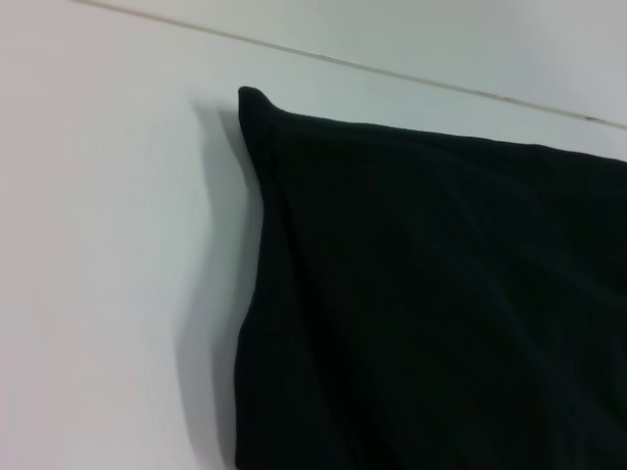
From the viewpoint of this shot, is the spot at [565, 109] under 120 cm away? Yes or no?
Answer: yes
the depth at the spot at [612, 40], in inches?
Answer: 28.4 in from the camera.
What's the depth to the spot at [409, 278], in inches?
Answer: Maybe 10.6 in.
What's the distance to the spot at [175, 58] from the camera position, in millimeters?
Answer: About 315 mm.
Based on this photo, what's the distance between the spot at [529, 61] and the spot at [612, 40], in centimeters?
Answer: That's roughly 25.1 cm.
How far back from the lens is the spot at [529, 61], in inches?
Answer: Around 21.5 in.
